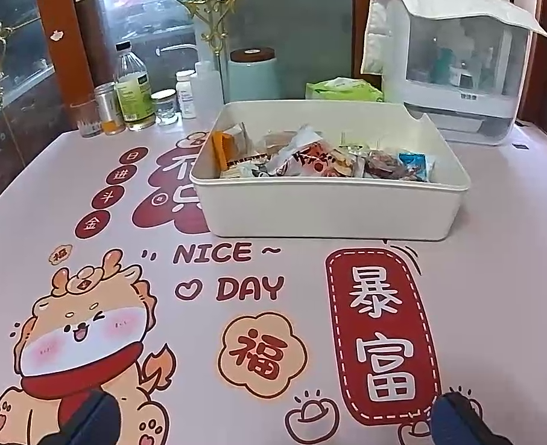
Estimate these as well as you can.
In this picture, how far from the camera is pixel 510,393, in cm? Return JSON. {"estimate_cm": 26.0}
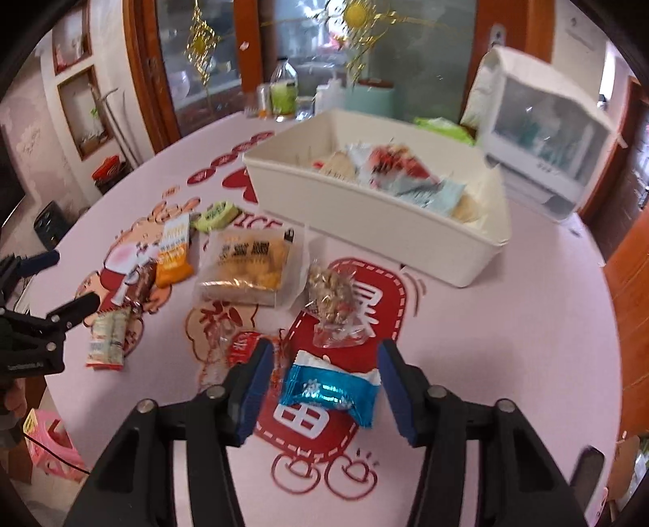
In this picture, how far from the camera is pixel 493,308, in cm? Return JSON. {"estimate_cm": 23.5}
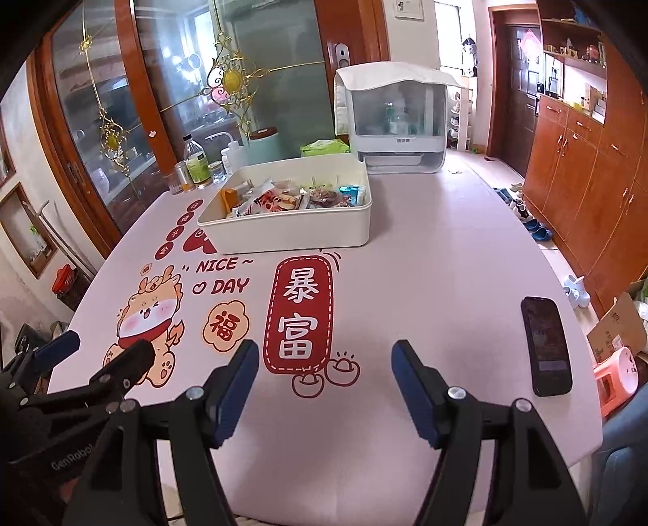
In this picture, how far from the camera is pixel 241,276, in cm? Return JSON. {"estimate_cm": 41.1}
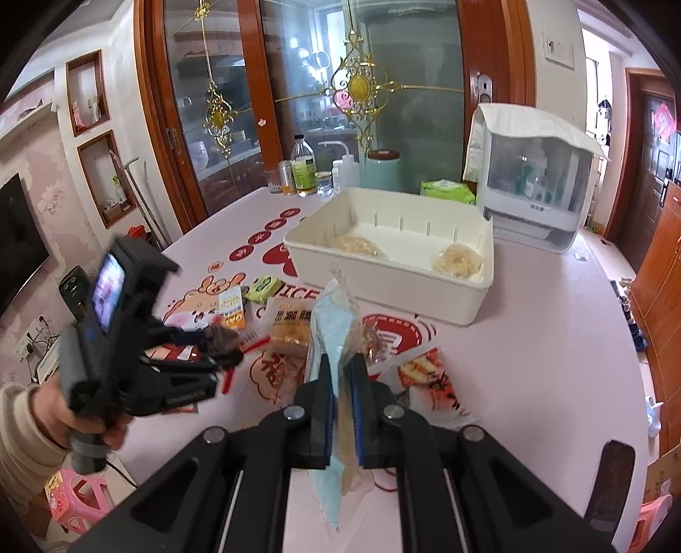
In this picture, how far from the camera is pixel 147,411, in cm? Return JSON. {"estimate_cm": 12.0}
